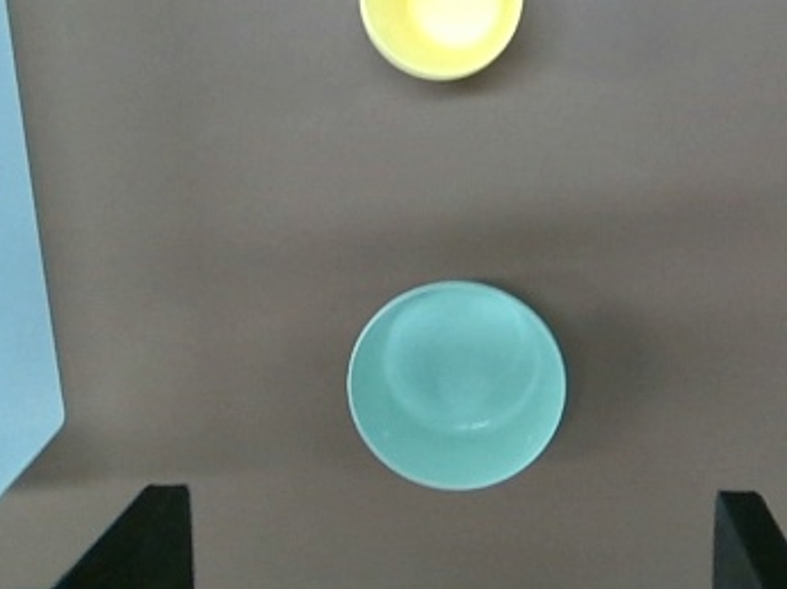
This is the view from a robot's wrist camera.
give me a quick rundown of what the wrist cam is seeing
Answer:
A teal bowl sits near the middle of a plain grey-brown surface, with a yellow bowl partly cut off at the top edge. A flat light blue object comes in from the left side. Two dark gripper fingers show at the bottom corners.
Say the depth of the bowl at column 457, row 384. Use m. Reply in plain English.
Answer:
From the lens, the bowl at column 457, row 384 is about 0.533 metres away.
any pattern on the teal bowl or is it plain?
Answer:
plain, no pattern
How wide is the bowl at column 457, row 384 from the gripper's point of view, in m? Reply in plain English.
Answer:
The real-world width of the bowl at column 457, row 384 is close to 0.124 metres.
